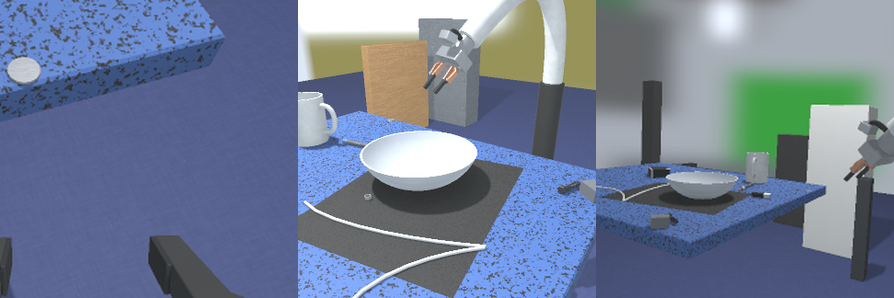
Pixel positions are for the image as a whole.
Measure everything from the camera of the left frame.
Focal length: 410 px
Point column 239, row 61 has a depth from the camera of 140.2 centimetres.
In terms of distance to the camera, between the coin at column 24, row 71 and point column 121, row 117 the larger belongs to point column 121, row 117.
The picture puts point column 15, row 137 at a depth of 104.9 centimetres.
